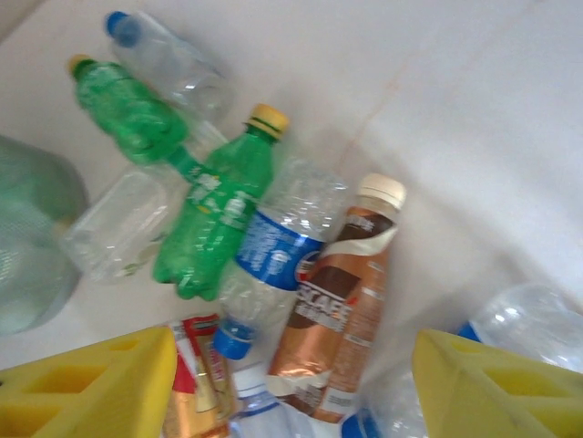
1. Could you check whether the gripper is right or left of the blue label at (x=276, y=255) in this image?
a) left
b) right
b) right
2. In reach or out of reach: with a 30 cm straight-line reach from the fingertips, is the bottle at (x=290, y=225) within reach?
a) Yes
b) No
a) Yes
